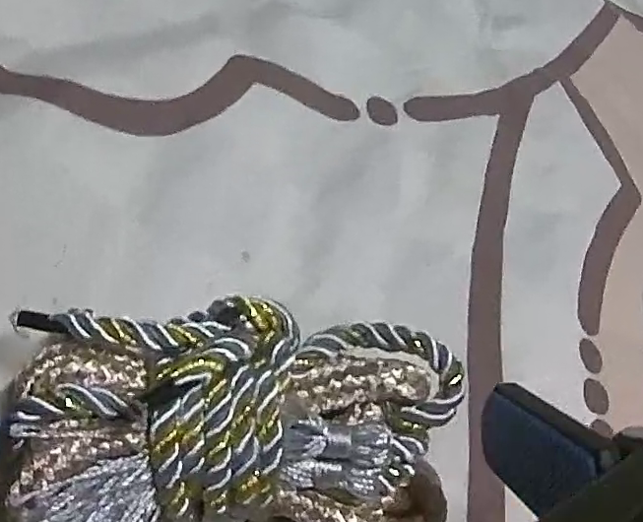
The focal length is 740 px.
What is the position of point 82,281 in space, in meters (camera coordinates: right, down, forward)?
(-0.056, 0.005, 0.168)

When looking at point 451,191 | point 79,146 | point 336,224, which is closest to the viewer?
point 79,146

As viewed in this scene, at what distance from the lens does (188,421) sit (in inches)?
5.10

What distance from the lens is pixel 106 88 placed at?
20.3 centimetres

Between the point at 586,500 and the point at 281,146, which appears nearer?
the point at 586,500

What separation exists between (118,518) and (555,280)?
0.167m

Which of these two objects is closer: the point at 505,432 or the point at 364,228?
the point at 505,432

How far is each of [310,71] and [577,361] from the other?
131 millimetres

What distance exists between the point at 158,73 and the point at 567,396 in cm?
15.8

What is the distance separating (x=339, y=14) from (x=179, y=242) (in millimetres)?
134

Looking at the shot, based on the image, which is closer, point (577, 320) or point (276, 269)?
point (276, 269)

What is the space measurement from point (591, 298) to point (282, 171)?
11.4 centimetres

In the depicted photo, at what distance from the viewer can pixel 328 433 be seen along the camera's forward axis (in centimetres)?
13.8

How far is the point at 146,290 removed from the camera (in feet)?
0.575

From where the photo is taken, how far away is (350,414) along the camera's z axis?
141 mm

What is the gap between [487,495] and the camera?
182mm

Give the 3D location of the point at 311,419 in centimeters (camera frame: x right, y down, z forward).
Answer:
(-0.2, 3.0, 13.8)

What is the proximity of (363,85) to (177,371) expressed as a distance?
0.156 m

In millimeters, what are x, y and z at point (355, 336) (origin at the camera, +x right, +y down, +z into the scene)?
(7, 16, 152)

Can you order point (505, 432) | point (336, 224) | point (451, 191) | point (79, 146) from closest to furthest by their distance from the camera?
1. point (505, 432)
2. point (79, 146)
3. point (336, 224)
4. point (451, 191)

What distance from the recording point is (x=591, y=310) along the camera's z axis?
238 millimetres

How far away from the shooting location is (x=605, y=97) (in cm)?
32.2

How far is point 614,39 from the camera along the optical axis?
361mm
